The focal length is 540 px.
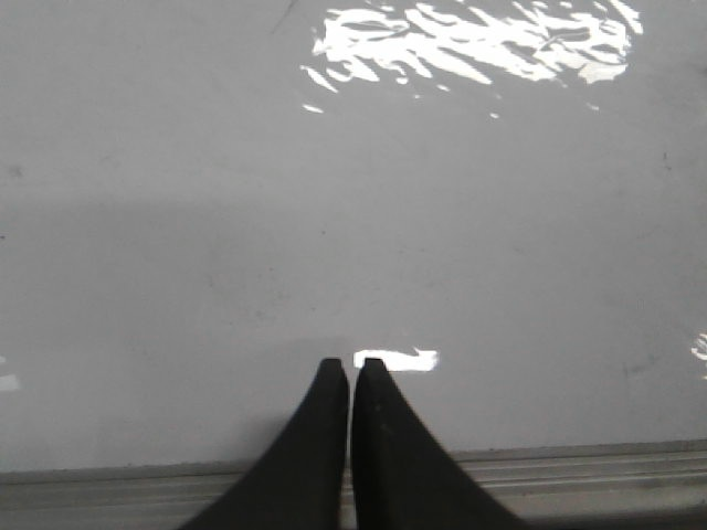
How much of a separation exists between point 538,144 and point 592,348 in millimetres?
62

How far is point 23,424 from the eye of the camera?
0.144 m

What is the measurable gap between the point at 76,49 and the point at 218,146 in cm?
4.8

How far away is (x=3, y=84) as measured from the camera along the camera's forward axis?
0.500 feet

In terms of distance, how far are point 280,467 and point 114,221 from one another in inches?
4.06

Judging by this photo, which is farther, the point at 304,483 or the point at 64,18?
the point at 64,18

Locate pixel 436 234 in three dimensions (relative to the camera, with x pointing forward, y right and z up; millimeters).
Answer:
(159, 24, 2)

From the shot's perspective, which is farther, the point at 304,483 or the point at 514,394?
the point at 514,394

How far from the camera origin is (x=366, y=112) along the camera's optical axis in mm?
161

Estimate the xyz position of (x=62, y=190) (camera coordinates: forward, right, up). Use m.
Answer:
(0.151, -0.080, 0.014)

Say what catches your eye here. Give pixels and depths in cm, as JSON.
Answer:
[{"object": "whiteboard", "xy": [331, 221], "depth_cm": 15.7}]

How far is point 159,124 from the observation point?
0.155m

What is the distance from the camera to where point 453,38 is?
0.166 m

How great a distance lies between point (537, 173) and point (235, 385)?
107 mm

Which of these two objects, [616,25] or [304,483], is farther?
[616,25]

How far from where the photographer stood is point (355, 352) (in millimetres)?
154

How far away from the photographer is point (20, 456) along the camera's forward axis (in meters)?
0.143

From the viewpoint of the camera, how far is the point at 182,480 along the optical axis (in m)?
0.145
